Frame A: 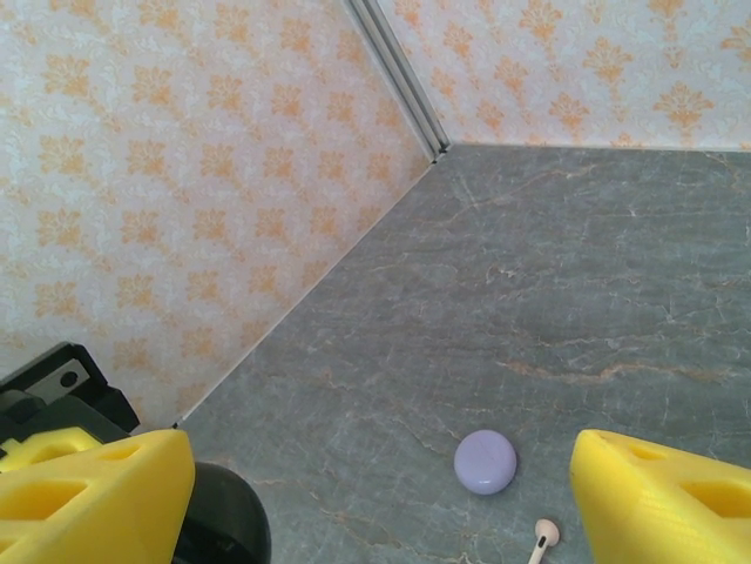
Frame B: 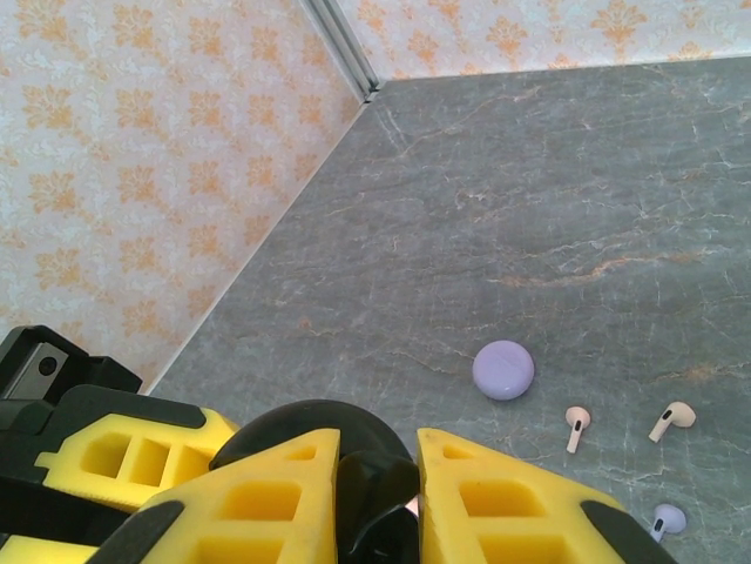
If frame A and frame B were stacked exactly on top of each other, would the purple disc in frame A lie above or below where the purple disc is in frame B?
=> below
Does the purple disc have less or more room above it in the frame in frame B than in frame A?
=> less
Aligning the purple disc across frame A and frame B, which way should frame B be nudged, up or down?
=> down
